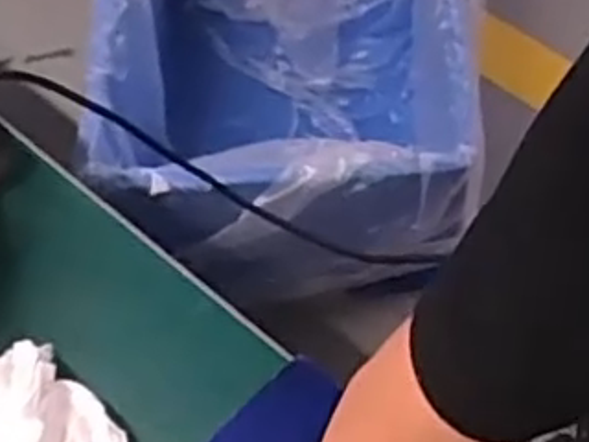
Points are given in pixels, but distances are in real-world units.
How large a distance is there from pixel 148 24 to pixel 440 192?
0.45 meters

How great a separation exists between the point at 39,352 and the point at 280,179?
25.21 inches

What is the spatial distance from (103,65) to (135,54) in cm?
6.4

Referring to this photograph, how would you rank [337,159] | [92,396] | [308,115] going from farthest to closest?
[308,115], [337,159], [92,396]

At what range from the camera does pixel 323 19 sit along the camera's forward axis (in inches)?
61.79

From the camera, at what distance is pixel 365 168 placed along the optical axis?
3.607 ft

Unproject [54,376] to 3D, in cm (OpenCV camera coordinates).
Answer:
(-11.0, 7.1, 50.7)

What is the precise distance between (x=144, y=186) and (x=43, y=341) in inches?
24.69

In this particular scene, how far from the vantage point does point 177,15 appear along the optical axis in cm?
155.4

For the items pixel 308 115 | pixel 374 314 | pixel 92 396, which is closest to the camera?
pixel 92 396

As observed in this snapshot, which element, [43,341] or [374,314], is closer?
[43,341]

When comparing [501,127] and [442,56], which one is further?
[501,127]

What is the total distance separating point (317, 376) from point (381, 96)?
104.8 cm

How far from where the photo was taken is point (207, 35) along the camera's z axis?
5.196 feet

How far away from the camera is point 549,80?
1496mm

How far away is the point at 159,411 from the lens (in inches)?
20.25

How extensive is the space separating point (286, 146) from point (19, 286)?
0.65m

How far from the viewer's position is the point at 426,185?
1102 mm

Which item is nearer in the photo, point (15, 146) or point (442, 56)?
point (15, 146)

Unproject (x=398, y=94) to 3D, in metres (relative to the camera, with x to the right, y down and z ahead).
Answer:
(0.147, -0.178, 1.514)

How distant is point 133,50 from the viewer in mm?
1284

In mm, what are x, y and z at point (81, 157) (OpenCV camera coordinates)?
(-230, -69, 1173)

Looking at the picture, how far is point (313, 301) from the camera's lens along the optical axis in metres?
1.27
